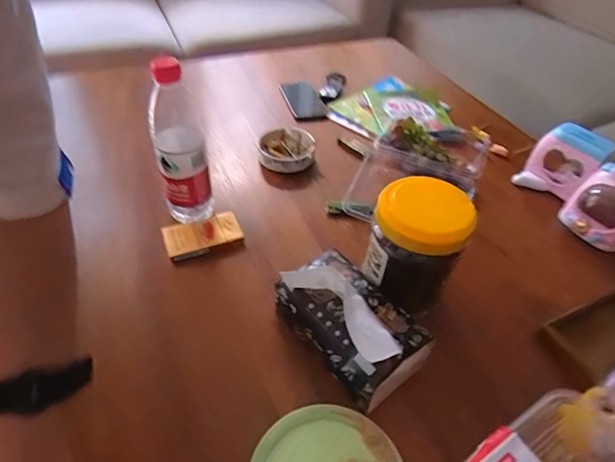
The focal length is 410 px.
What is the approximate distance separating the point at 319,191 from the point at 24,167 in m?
0.44

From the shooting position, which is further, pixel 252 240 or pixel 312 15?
pixel 312 15

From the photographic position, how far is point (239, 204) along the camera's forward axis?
1.990 ft

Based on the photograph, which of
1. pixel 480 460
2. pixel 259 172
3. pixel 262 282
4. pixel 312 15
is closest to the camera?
pixel 480 460

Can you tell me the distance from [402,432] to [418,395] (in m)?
0.04

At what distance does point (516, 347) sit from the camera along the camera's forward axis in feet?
1.51

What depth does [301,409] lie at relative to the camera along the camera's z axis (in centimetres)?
40.6

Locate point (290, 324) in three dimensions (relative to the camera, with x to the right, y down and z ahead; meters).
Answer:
(-0.019, 0.104, 0.458)

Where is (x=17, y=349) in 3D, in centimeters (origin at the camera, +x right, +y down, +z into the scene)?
(-18.6, 7.6, 26.5)

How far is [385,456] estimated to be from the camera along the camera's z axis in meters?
0.38

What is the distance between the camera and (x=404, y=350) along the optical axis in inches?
15.50

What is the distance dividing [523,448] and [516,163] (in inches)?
18.99

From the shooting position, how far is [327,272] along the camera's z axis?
42.1 cm

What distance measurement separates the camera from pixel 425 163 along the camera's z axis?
61.7 centimetres

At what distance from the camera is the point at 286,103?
0.80 metres

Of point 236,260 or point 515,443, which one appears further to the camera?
point 236,260

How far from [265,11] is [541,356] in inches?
58.62

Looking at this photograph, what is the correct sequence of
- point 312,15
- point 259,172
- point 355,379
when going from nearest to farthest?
point 355,379 < point 259,172 < point 312,15

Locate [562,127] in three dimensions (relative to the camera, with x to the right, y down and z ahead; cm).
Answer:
(36.7, -14.9, 59.4)

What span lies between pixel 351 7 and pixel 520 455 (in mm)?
1415

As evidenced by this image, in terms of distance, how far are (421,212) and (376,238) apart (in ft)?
0.18

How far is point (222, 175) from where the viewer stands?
2.148 ft

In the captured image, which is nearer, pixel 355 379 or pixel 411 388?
pixel 355 379
